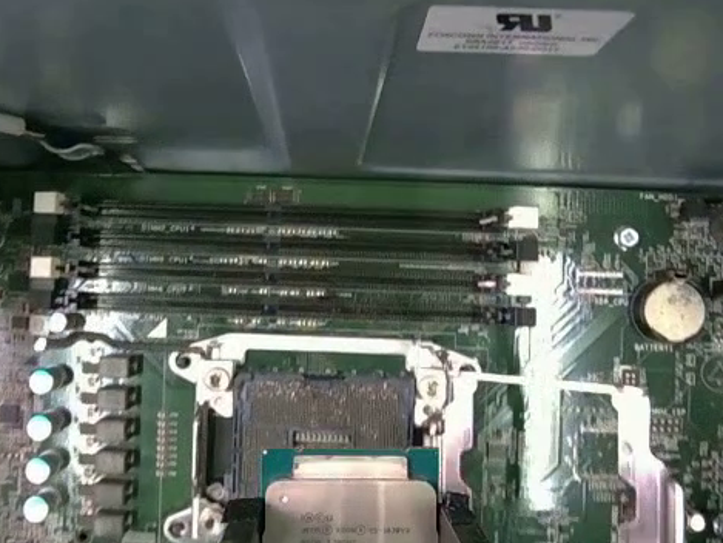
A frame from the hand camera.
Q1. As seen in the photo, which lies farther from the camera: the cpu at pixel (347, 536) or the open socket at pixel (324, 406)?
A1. The more distant is the open socket.

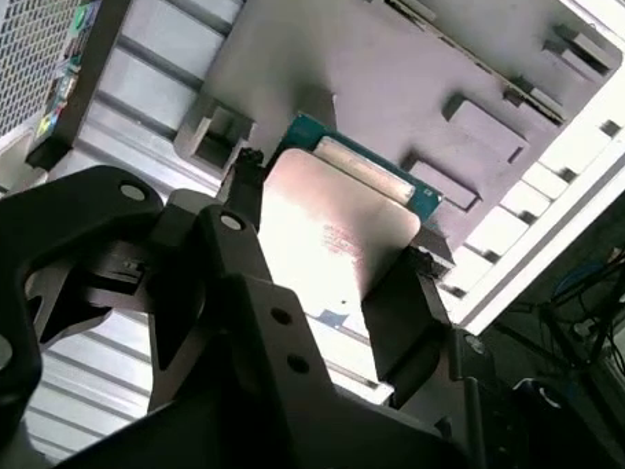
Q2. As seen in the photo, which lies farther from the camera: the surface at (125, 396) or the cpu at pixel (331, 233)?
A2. The more distant is the surface at (125, 396).

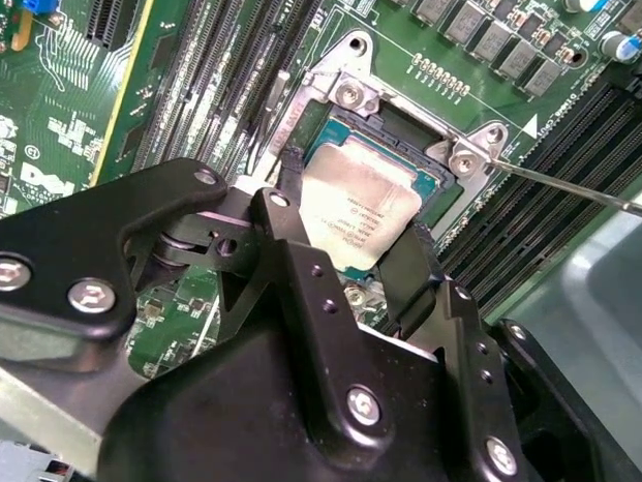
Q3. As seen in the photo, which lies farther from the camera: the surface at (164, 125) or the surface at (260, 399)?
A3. The more distant is the surface at (164, 125).

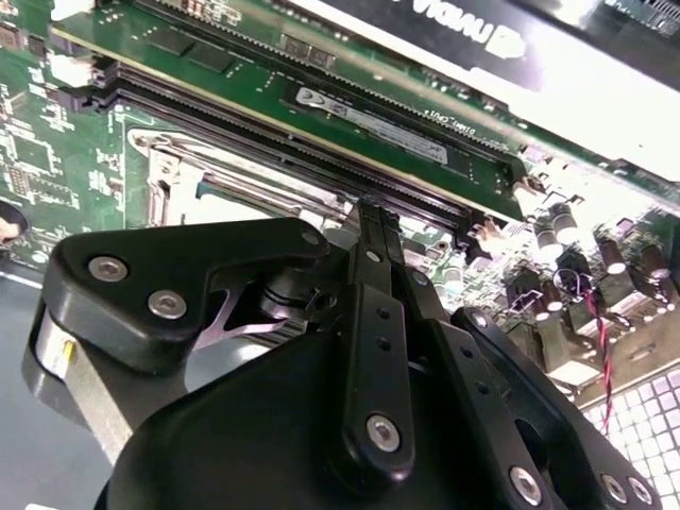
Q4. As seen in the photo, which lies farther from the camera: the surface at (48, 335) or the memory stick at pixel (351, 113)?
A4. The more distant is the memory stick at pixel (351, 113).

